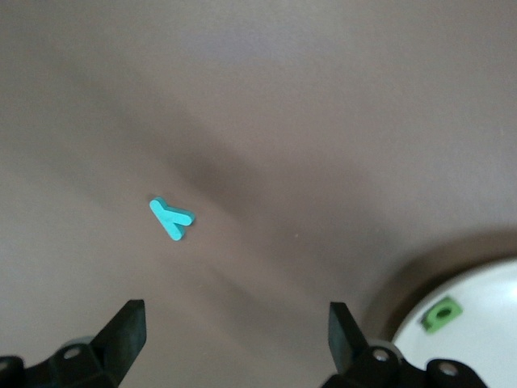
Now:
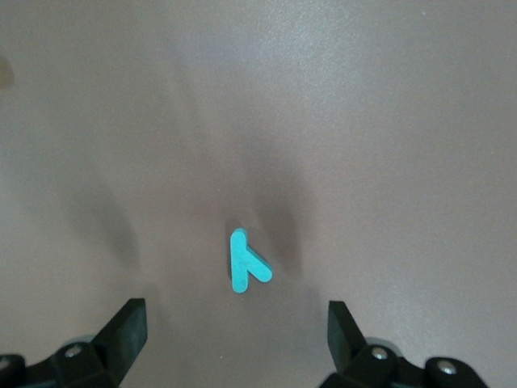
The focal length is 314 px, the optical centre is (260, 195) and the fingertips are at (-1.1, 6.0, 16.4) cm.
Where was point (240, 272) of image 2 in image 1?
[169, 226]
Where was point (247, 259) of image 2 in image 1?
[169, 215]
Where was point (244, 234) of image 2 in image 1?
[158, 201]
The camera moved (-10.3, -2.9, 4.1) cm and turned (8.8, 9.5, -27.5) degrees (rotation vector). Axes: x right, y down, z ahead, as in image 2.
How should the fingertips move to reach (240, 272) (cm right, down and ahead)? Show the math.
In image 1: (169, 226)
Lens distortion: small
With the camera's turn undone = (169, 226) rotated by (-8.8, -9.5, 27.5) degrees = (93, 215)
Disparity in x = 93 - 240 = -147 px
Pixels from centre = 93 - 260 = -167 px
Depth = (focal length · move right - pixels from centre · move ahead) / disparity = (314 · (-10.3) - (-167) · 4.1) / (-147) = (-3234.2 - (-684.7)) / (-147) = -2549.5 / (-147) = 17.3 cm
Right of the camera = (x - centre x) · depth / focal length = (240 - 260) · 17.3 / 314 = -1.1 cm
Down from the camera = (y - centre y) · depth / focal length = (272 - 195) · 17.3 / 314 = 4.2 cm
Offset = (right, down, depth) - fingertips = (-1.1, 4.2, 17.3) - (-1.1, 6.0, 16.4) = (0.0, -1.8, 0.9) cm
Between the fingers? maybe
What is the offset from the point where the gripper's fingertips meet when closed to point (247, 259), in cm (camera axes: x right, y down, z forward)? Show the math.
In image 1: (169, 215)
Lens distortion: small
With the camera's turn undone = (169, 215) rotated by (-8.8, -9.5, 27.5) degrees = (99, 204)
Disparity in x = 99 - 247 = -148 px
Pixels from centre = 99 - 260 = -161 px
Depth = (focal length · move right - pixels from centre · move ahead) / disparity = (314 · (-10.3) - (-161) · 4.1) / (-148) = (-3234.2 - (-660.1)) / (-148) = -2574.1 / (-148) = 17.4 cm
Right of the camera = (x - centre x) · depth / focal length = (247 - 260) · 17.4 / 314 = -0.7 cm
Down from the camera = (y - centre y) · depth / focal length = (259 - 195) · 17.4 / 314 = 3.5 cm
Offset = (right, down, depth) - fingertips = (-0.7, 3.5, 17.4) - (-1.1, 6.0, 16.4) = (0.4, -2.5, 1.0) cm
Between the fingers? no
